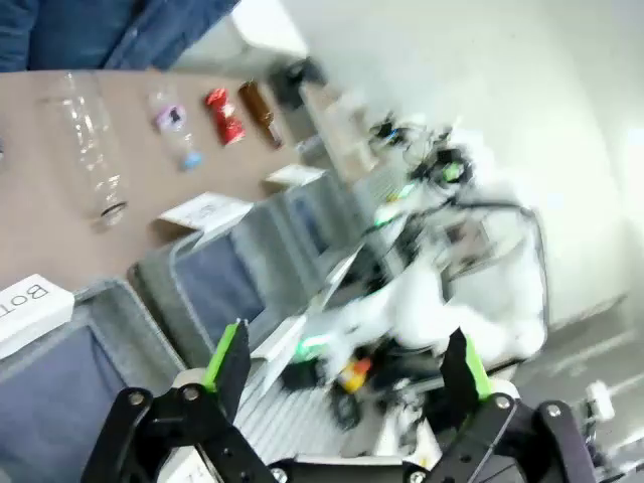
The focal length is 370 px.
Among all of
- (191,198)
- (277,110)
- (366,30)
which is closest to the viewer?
(191,198)

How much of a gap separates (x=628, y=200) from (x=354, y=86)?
8.707ft

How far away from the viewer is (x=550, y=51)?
2.292 metres

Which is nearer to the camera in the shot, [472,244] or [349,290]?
[349,290]

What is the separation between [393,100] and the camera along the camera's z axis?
3046 millimetres

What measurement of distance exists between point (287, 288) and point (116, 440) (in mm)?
639

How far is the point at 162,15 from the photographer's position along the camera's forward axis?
544mm

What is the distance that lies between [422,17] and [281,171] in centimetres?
270.5

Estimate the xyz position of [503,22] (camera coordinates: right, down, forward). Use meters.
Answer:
(1.525, -1.882, 2.390)

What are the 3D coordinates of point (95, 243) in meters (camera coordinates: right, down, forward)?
(-0.316, -0.005, 0.441)

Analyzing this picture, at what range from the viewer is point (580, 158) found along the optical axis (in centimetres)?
250.8

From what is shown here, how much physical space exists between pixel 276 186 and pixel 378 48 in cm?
266.8

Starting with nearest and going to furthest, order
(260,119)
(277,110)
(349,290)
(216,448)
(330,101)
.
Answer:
1. (216,448)
2. (260,119)
3. (277,110)
4. (330,101)
5. (349,290)

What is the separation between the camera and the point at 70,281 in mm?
393

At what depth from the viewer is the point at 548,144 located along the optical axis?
2.606 m

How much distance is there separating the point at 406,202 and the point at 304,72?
5.567 feet

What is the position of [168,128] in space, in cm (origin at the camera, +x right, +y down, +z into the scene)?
(-28.2, -21.7, 60.7)

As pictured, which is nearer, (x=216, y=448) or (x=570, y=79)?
(x=216, y=448)

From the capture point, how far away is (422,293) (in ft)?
2.857

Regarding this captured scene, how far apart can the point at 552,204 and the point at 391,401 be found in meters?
2.514

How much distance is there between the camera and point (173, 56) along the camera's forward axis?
28.91 inches

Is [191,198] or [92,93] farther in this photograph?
[191,198]

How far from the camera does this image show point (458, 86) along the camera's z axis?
2774 mm
